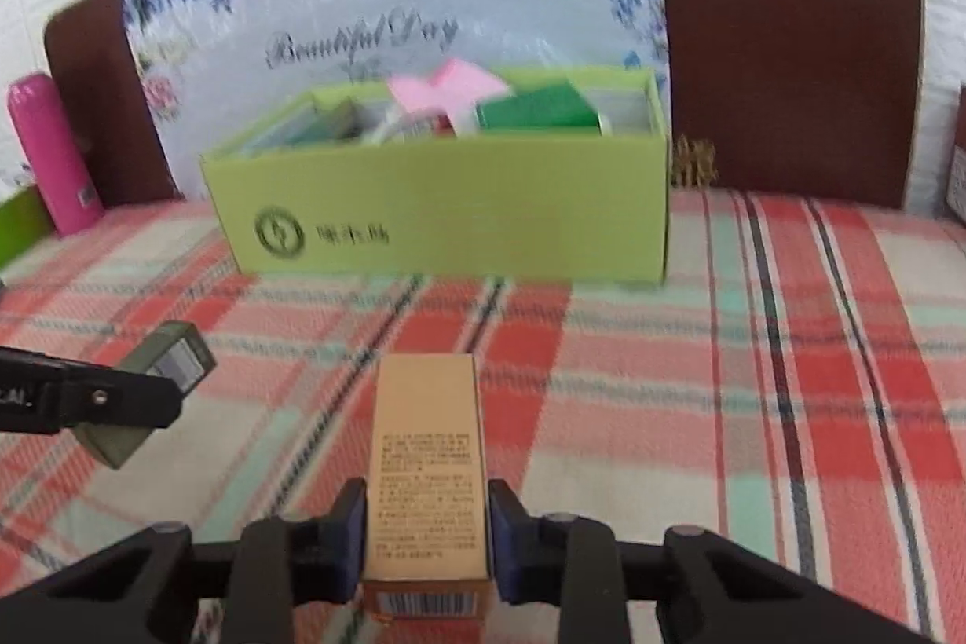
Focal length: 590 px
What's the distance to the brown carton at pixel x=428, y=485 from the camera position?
13.2 cm
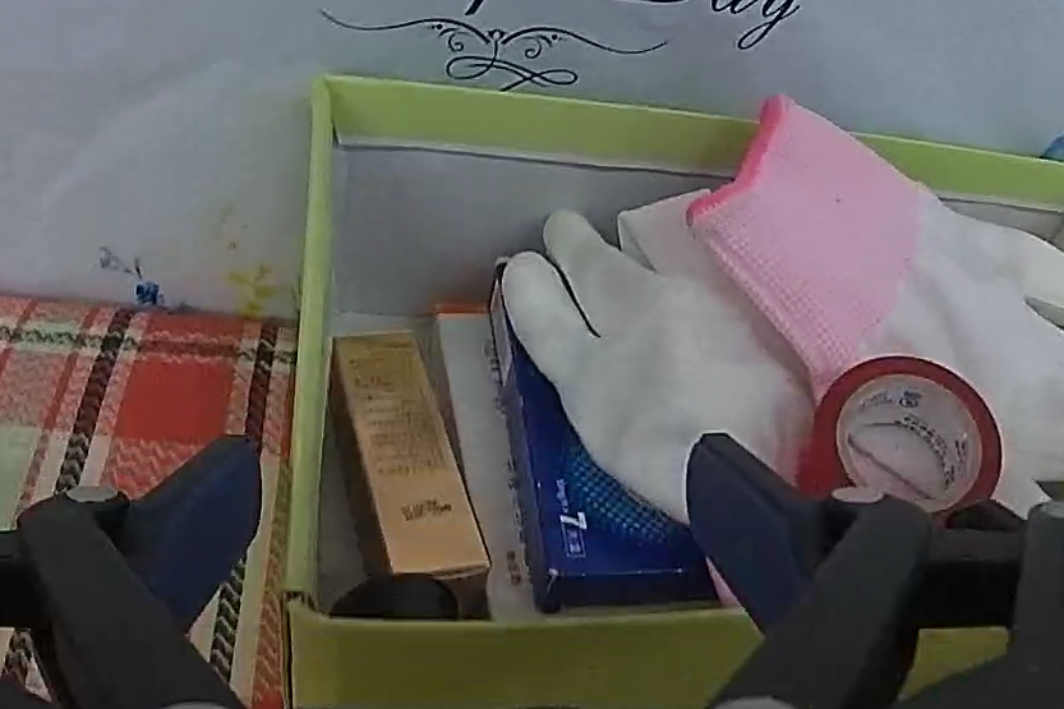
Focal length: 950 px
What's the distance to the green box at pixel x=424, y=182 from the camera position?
28.0 cm
